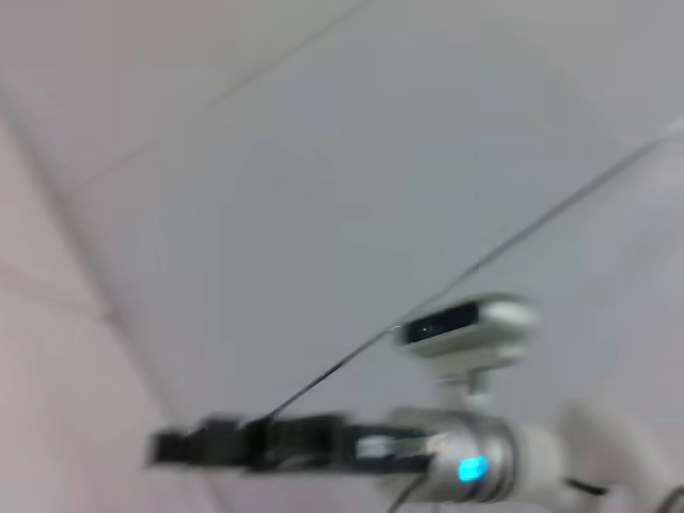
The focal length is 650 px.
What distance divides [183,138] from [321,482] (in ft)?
1.455

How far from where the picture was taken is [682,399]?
0.707 meters

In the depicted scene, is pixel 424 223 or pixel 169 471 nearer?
pixel 169 471

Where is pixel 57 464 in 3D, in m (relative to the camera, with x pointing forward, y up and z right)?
(0.435, -0.135, -0.183)

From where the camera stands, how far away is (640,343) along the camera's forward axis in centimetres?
72.3

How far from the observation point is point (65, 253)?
745 millimetres

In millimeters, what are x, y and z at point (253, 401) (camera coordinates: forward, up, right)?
(730, -158, -91)

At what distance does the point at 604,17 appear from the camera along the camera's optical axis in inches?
32.11

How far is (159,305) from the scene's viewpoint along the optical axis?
30.16 inches

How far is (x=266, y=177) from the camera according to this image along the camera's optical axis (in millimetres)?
795

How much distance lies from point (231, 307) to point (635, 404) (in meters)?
0.457

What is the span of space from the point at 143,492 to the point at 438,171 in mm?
475

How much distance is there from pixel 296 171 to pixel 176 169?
0.489 ft

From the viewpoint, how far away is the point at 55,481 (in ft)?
1.373

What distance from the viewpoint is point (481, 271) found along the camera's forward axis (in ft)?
2.454

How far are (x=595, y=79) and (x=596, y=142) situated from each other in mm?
82

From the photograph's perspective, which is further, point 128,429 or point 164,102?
point 164,102

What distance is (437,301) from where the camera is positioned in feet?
2.440

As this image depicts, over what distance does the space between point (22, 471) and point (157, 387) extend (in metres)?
0.352

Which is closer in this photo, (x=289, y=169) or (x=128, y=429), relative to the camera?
(x=128, y=429)

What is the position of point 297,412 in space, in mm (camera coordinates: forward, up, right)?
(726, -169, -41)
